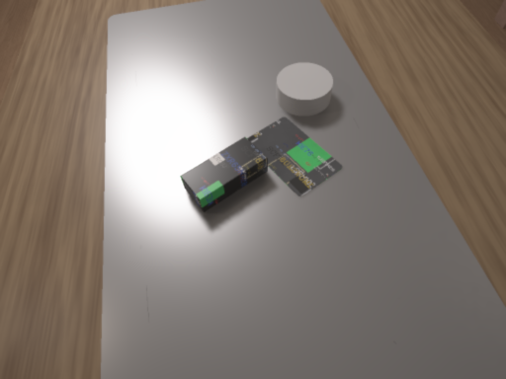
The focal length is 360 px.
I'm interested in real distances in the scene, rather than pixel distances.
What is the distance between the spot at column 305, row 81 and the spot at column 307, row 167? 4 inches
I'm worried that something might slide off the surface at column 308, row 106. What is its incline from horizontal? 90°
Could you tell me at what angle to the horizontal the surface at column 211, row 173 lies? 0°
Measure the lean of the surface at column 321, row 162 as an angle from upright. 90°
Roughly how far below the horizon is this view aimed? 56°
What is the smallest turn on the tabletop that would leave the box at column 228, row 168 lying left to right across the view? 37°
